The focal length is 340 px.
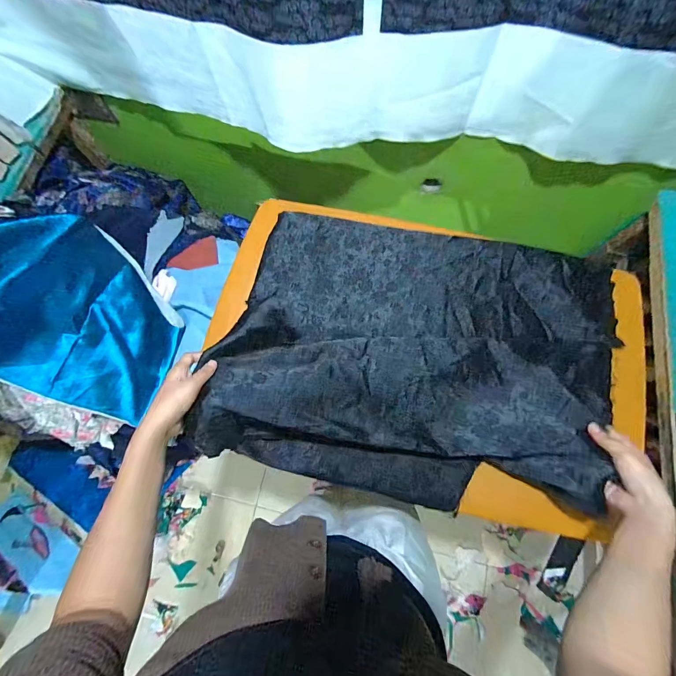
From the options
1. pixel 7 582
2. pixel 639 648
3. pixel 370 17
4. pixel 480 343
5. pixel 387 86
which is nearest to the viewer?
pixel 639 648

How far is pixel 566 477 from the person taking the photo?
0.454m

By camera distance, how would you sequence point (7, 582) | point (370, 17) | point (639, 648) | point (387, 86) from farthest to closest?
point (7, 582), point (387, 86), point (370, 17), point (639, 648)

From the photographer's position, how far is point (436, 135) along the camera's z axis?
30.95 inches

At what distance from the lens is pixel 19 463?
3.804 feet

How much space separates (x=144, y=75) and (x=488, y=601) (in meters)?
1.725

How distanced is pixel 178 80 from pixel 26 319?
0.639 meters

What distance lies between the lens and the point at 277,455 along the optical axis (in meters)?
0.547

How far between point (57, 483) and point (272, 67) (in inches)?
56.42

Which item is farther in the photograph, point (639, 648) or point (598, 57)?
point (598, 57)

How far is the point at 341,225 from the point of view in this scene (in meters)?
0.644

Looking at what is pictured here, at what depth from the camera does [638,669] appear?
0.978 ft

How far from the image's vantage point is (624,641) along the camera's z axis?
31.5 centimetres

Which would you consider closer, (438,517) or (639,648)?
(639,648)

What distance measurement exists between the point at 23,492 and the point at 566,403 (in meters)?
1.640

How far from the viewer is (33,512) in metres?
1.171

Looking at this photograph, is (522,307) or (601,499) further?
(522,307)

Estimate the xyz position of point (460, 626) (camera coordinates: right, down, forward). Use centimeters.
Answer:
(37.6, 88.7, 104.5)

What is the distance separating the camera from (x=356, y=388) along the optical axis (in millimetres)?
539

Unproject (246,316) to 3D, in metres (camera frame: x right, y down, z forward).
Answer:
(-0.151, -0.036, 0.558)

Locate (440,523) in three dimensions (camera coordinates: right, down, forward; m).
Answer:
(0.351, 0.632, 1.158)

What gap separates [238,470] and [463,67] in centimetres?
129.2

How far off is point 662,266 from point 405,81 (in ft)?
2.236
